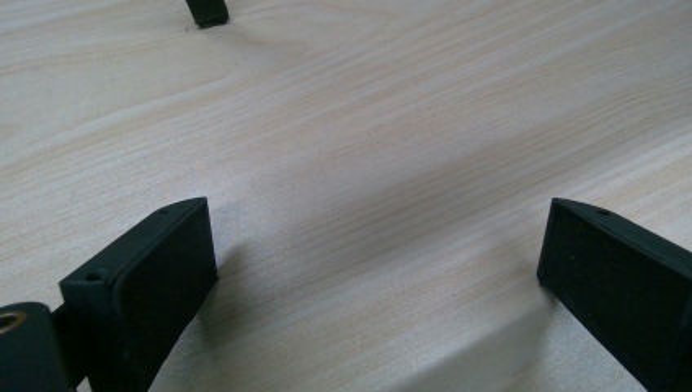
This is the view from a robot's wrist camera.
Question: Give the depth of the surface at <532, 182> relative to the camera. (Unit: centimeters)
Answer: approx. 13.2 centimeters

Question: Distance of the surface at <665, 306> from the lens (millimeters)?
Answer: approx. 62 millimeters

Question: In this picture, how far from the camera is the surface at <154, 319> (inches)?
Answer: approx. 2.8 inches

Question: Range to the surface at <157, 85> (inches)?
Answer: approx. 5.9 inches

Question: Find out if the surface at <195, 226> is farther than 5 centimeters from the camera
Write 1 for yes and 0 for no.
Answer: 1

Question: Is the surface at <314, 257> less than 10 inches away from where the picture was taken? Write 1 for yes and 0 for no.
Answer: 1

